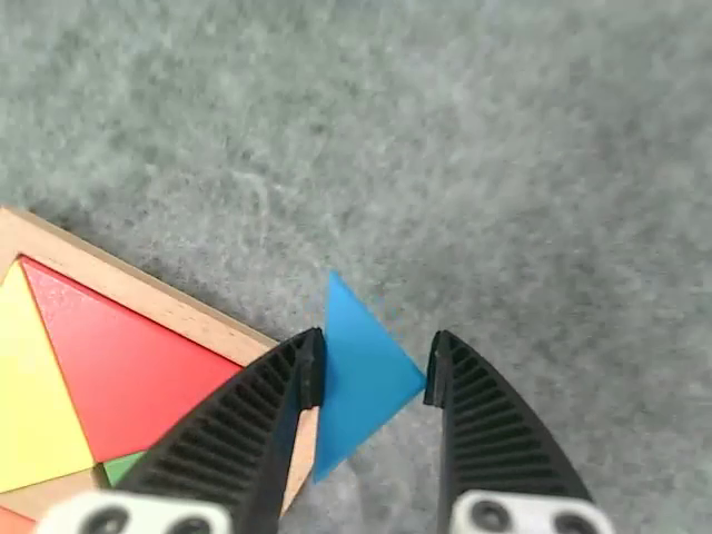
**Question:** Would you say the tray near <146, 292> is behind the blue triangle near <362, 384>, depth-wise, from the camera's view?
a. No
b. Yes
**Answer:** b.

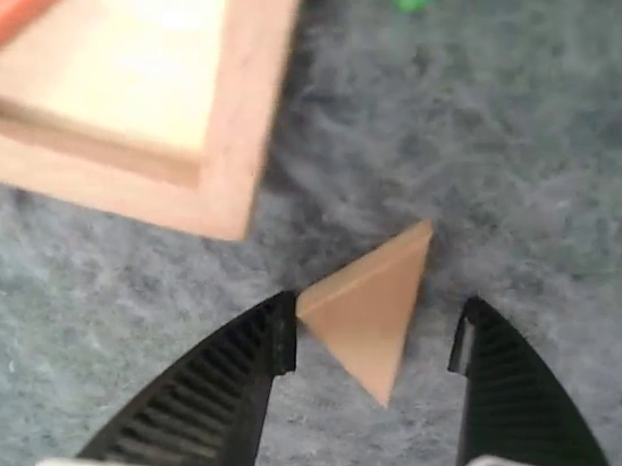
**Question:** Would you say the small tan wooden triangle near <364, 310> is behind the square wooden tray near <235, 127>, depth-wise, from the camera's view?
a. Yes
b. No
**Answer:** a.

